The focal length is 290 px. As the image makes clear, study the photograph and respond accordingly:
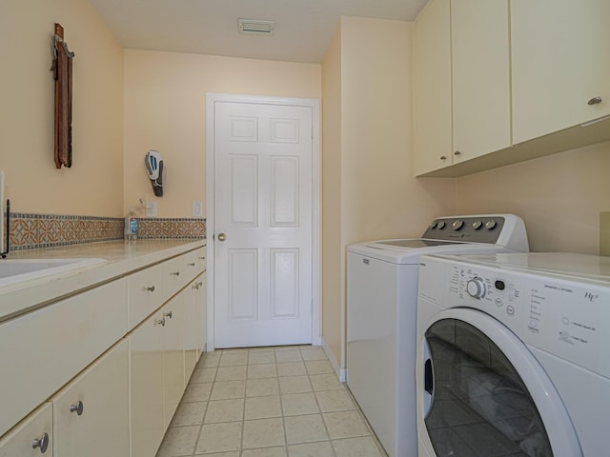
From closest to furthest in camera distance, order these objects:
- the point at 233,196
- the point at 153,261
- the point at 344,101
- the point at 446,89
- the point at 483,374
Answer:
the point at 483,374
the point at 153,261
the point at 446,89
the point at 344,101
the point at 233,196

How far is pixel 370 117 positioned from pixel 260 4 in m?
0.97

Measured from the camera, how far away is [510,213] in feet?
5.09

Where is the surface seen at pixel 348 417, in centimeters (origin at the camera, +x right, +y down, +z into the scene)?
(23, 100, 156)

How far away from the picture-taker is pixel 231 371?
2.05 m

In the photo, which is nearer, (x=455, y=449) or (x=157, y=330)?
(x=455, y=449)

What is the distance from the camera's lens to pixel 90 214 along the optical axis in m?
1.81

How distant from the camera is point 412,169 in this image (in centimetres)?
201

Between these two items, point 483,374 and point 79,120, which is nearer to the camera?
point 483,374

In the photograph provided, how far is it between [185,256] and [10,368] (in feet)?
3.91

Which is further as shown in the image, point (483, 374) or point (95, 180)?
point (95, 180)

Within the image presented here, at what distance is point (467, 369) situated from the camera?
848 millimetres

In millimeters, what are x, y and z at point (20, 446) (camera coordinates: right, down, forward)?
(-486, 372, 503)

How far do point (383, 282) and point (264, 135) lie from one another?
1670mm

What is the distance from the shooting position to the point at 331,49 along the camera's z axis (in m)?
2.20

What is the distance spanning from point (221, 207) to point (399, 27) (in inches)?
71.4

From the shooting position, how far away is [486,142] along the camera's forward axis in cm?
136

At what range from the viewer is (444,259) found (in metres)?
0.99

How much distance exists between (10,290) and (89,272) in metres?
0.22

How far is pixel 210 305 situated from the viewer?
7.77ft

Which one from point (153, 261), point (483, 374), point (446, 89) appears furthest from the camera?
point (446, 89)

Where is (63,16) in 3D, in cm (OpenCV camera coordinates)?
(-125, -110, 153)

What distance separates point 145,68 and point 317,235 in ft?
6.24
